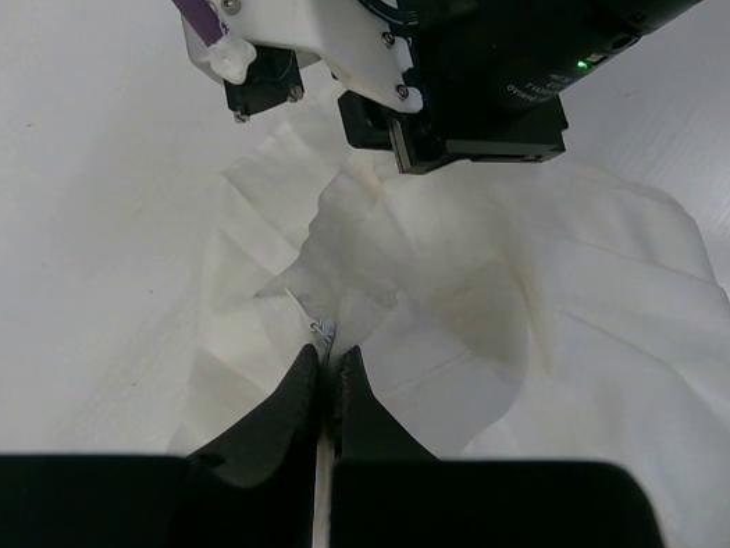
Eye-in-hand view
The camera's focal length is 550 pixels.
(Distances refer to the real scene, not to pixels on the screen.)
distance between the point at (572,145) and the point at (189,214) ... 27 centimeters
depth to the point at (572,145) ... 38 centimeters
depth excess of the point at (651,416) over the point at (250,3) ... 16 centimeters
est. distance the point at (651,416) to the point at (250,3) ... 31 centimeters
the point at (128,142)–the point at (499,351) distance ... 30 centimeters
